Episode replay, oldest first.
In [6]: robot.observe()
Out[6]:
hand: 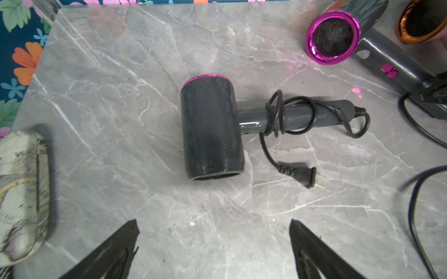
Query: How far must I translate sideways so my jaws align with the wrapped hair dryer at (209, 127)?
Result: Left: 0.3 inches.
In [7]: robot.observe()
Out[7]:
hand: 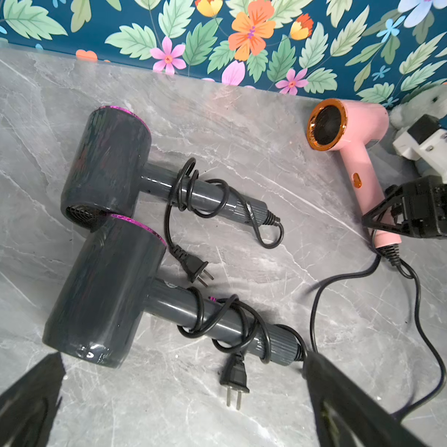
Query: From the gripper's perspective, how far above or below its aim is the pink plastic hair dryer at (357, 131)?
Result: Up: 1.4 inches.
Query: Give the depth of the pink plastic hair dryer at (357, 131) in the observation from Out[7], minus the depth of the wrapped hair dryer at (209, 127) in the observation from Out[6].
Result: 8.4 inches.
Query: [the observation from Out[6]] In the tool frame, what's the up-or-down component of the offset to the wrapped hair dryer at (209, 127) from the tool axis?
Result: Up: 0.8 inches.
